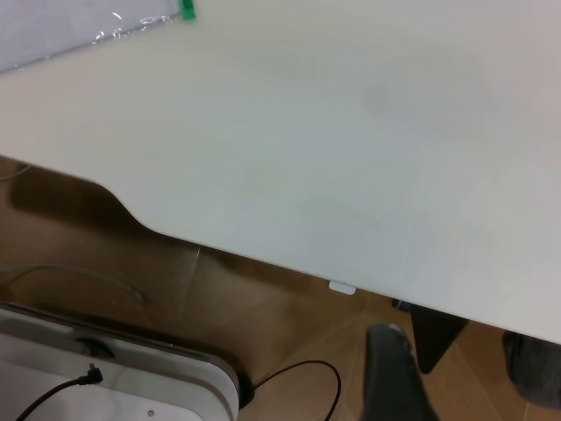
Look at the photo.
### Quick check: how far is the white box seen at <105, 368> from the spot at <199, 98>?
72.4 cm

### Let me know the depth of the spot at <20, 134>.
41.3 cm

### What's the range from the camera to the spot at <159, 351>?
111.5 cm

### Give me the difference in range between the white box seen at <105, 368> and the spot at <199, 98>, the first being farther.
56.6 cm

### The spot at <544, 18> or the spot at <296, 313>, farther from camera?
the spot at <296, 313>

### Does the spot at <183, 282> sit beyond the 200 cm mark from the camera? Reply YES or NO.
NO

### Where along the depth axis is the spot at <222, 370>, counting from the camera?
113.5 cm

